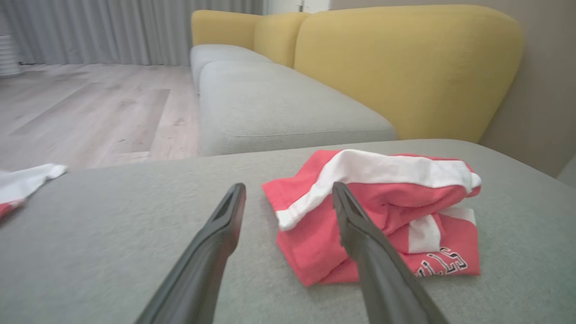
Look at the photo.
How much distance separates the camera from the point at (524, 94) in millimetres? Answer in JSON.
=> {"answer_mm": 632}
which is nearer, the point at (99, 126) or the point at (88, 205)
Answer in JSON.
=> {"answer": "point at (88, 205)"}
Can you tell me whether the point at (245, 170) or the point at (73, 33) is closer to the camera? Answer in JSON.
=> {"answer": "point at (245, 170)"}
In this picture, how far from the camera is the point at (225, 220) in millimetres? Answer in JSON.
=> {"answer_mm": 81}
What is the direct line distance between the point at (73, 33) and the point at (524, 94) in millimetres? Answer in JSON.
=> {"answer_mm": 4055}
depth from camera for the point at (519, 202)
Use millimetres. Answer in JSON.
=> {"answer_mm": 296}
